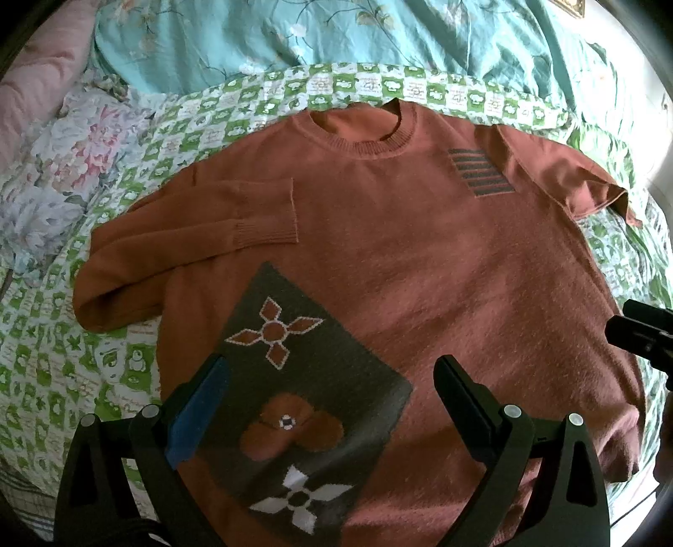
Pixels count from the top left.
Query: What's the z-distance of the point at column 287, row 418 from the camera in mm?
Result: 159 mm
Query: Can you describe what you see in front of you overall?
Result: A rust-brown sweater is spread out on a bed covered with a green and white patterned sheet, with one sleeve folded across its front. Turquoise floral fabric lies along the far side, and pink and floral bedding is on the left. My black gripper jaws reach in from the bottom of the view.
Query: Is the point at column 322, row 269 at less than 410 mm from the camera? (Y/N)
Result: Y
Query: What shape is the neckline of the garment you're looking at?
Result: The neckline is round.
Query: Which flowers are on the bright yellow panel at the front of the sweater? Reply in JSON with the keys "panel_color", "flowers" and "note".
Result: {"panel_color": "dark grey", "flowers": ["rust flower with a pale outline", "rust flower with rounded petals", "pale grey flower with pointed petals"], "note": "The panel is dark grey, not bright yellow."}
